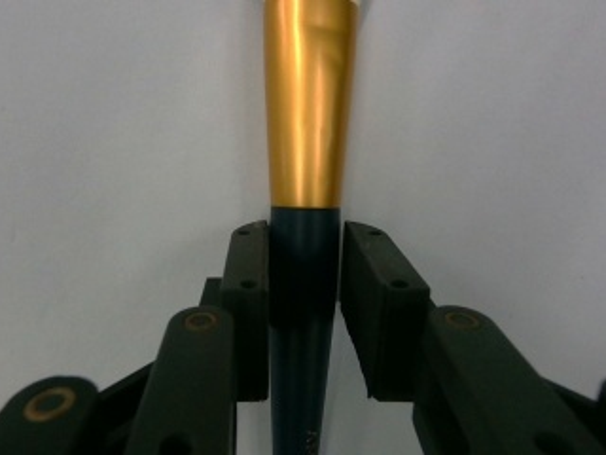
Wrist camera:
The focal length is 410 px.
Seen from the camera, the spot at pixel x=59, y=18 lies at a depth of 99mm.
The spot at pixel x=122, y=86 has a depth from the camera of 102mm.
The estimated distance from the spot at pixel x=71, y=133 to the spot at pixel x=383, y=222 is 85mm.
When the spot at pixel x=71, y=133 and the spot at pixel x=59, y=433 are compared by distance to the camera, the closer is the spot at pixel x=59, y=433.
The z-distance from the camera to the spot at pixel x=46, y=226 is 104mm.
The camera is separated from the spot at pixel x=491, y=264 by 114mm.
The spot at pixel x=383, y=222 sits 111mm from the camera.
